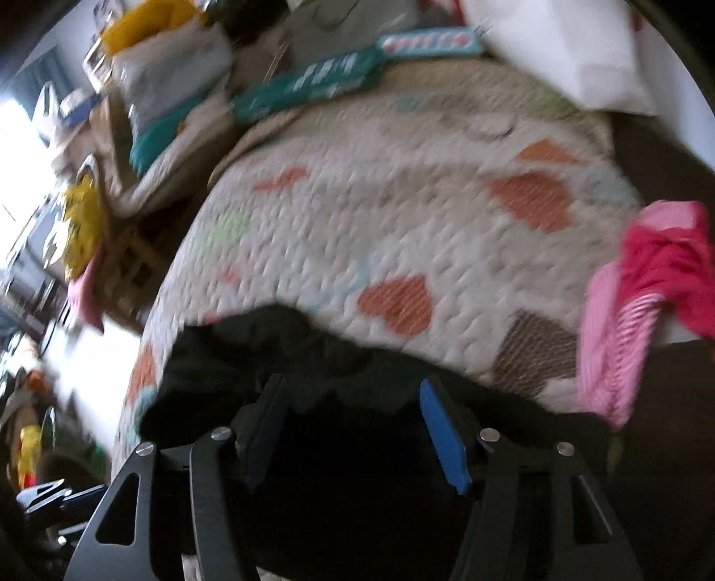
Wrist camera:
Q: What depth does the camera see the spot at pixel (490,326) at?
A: 18.8 cm
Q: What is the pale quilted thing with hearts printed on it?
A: It is a quilted bed cover.
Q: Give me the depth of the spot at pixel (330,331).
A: 22.0 cm
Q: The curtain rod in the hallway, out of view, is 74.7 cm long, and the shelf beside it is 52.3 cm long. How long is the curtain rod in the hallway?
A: 74.7 cm
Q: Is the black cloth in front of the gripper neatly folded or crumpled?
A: Crumpled
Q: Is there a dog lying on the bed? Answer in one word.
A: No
